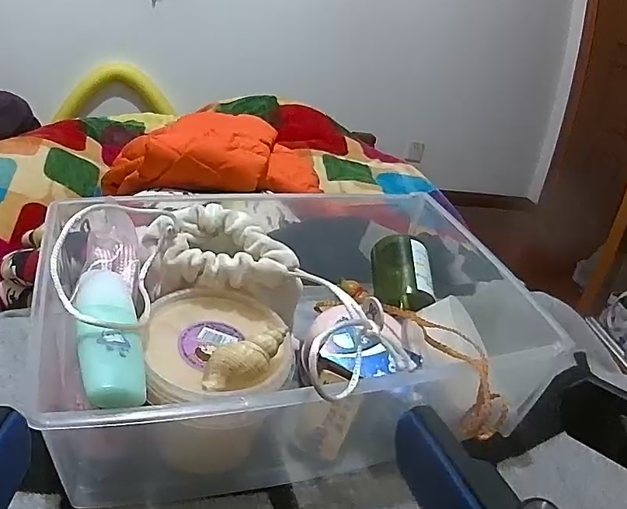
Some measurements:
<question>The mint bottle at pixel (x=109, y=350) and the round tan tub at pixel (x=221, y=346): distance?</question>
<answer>1.7 inches.</answer>
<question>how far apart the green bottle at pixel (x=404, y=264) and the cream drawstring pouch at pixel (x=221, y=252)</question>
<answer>5.3 inches.</answer>
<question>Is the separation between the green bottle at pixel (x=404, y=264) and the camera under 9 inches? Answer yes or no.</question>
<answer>No.</answer>
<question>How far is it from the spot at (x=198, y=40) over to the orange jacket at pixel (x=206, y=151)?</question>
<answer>52.7 inches.</answer>
